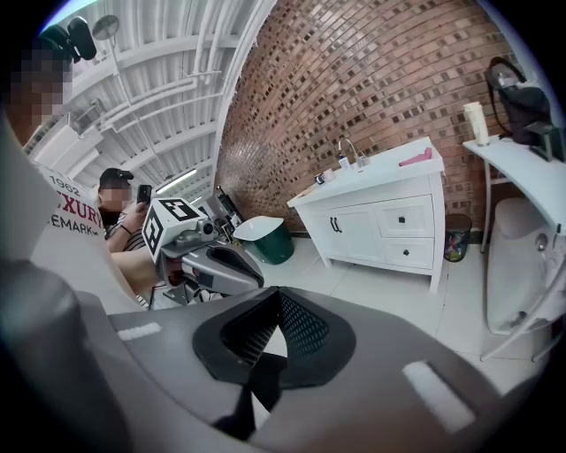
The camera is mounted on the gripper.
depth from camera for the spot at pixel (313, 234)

The spot at pixel (313, 234) sits about 116 cm away.

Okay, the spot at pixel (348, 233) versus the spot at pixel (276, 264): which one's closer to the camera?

It's the spot at pixel (348, 233).

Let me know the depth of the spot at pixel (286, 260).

I'd estimate 180 cm.

